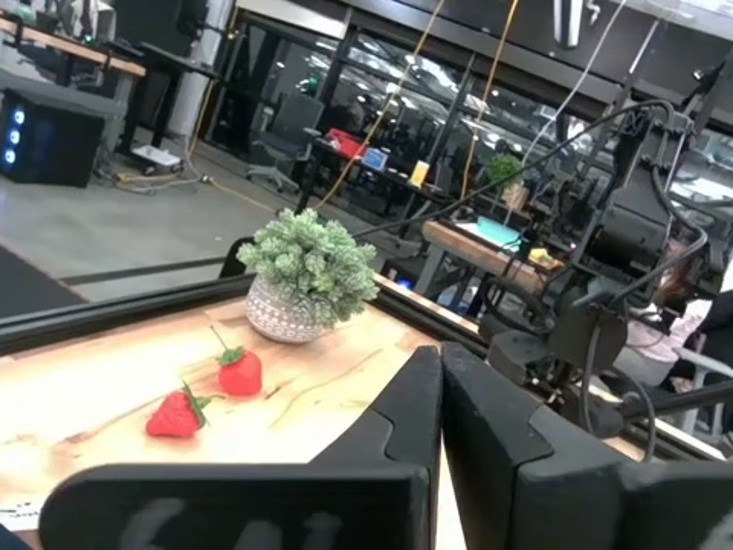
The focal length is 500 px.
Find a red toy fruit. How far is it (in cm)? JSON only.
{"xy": [177, 420], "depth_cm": 34.3}
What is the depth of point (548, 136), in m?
4.374
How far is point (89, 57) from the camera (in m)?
2.946
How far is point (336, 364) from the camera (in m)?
0.558
